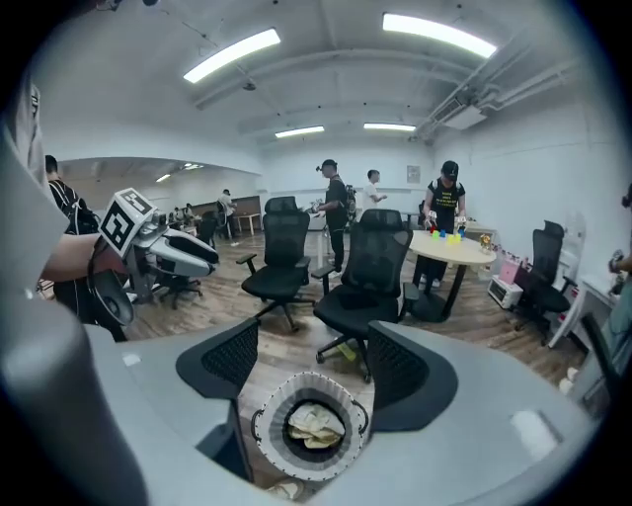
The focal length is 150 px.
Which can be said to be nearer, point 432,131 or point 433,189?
point 433,189

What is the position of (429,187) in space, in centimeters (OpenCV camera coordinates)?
(137.9, -73.7, 145.3)

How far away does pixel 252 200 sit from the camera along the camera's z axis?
518.3 cm

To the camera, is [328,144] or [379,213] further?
[328,144]

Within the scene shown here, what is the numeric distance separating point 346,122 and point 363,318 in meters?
4.56

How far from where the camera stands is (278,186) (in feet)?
15.63

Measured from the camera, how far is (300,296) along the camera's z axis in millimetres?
1722

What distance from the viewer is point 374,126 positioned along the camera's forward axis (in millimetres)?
2592

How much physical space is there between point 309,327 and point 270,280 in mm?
564

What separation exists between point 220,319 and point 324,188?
4341mm

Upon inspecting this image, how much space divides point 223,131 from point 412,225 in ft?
18.78

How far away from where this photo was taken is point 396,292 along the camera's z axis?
101.9 centimetres

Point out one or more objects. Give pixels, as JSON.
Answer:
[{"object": "round table", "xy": [461, 252]}, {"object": "basket", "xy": [264, 424]}]

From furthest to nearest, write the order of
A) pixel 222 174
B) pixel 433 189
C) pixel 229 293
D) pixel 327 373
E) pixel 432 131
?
pixel 222 174 > pixel 432 131 > pixel 229 293 > pixel 433 189 > pixel 327 373

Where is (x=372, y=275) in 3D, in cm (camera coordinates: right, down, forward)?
(46.5, 20.9, 112.3)

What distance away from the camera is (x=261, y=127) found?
3301 mm

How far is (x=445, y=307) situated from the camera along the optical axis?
1.15 m

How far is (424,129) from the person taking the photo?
2.77 meters
